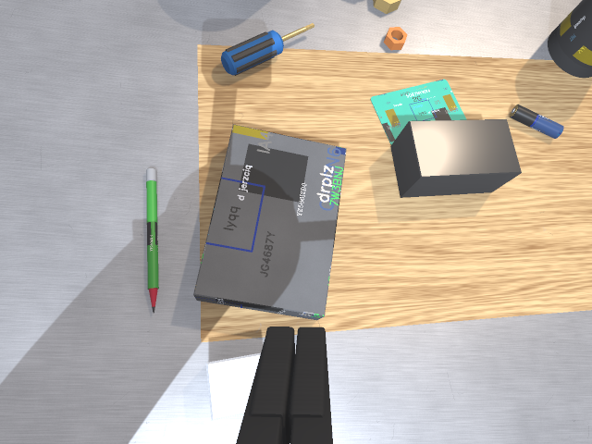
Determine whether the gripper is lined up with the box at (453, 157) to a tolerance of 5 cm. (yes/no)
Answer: No.
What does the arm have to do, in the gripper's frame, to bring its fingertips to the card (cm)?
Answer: From the current fingertip position, the card is reached by moving 9.6 cm right, 3.3 cm up and 31.4 cm forward.
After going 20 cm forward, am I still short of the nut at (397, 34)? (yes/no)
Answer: Yes.
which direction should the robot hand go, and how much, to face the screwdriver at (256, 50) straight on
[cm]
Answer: The lateral and vertical move bringing the gripper in line with the screwdriver at (256, 50) is 5.3 cm left and 8.4 cm up.
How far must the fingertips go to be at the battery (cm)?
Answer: Measured from the fingertips, the battery is 38.3 cm away.
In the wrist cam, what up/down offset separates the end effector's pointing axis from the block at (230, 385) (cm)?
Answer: In the gripper frame, the vertical correction needed to align with the block at (230, 385) is 11.5 cm down.
